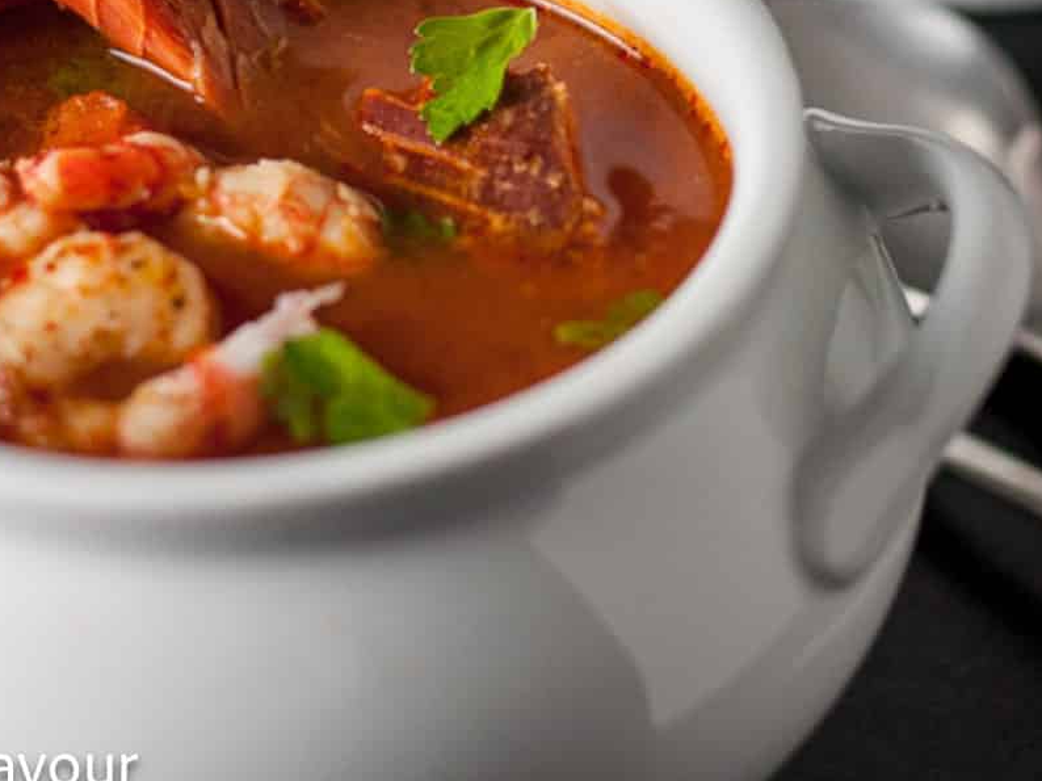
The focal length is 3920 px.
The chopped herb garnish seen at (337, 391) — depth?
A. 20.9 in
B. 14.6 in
B
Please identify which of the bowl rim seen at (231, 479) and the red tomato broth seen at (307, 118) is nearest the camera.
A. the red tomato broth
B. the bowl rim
B
